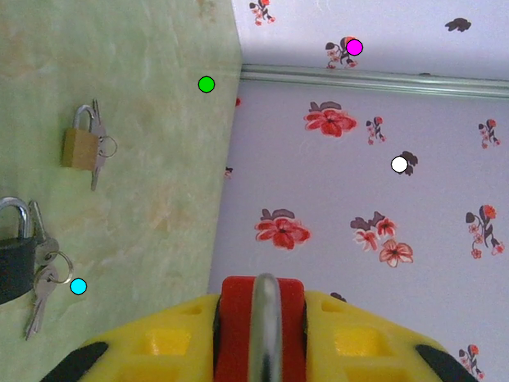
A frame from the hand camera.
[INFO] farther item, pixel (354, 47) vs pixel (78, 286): pixel (354, 47)
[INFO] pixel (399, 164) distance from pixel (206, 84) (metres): 0.463
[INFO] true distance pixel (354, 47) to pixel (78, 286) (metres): 0.650
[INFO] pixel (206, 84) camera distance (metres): 0.486
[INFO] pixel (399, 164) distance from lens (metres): 0.708
